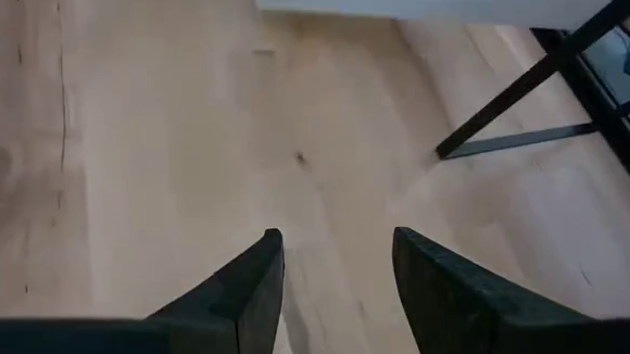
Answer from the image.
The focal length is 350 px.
Work out how far the spot at pixel <93, 144> is from the camera's viewpoint. Reply in plain English. -> The spot at pixel <93, 144> is at a depth of 0.202 m.
Tell me: the spot at pixel <571, 169> or the spot at pixel <399, 316>, which is nearer the camera? Reply in plain English. -> When the spot at pixel <571, 169> and the spot at pixel <399, 316> are compared by distance to the camera, the closer is the spot at pixel <399, 316>.
I need the actual distance from the spot at pixel <511, 303> to the spot at pixel <93, 144>, not the on-screen one. Reply in plain English. -> As the crow flies, the spot at pixel <511, 303> to the spot at pixel <93, 144> is 0.220 m.
Report the depth value at the spot at pixel <203, 9>. Reply in plain English. -> The spot at pixel <203, 9> sits 0.274 m from the camera.
